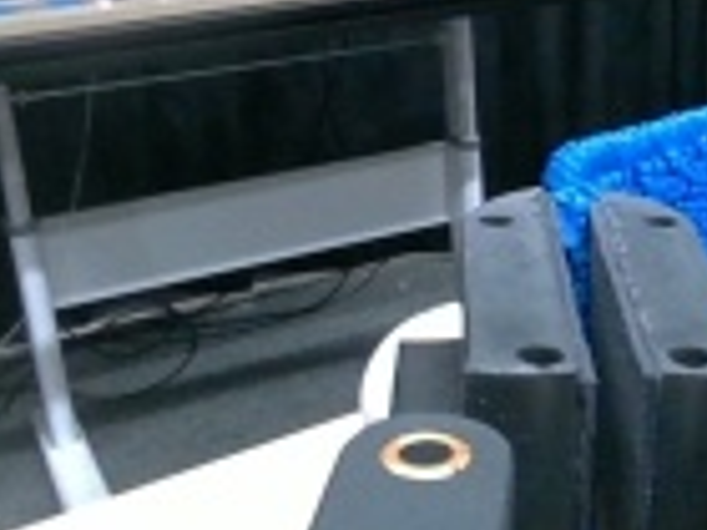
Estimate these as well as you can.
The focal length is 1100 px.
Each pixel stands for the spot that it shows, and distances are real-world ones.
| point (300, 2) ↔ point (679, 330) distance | 1.2 m |
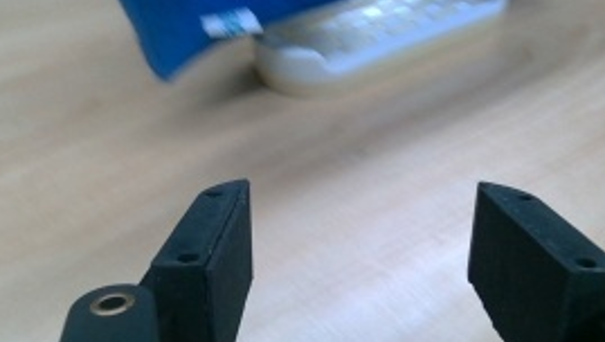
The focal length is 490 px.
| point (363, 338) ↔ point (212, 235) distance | 0.1 m |
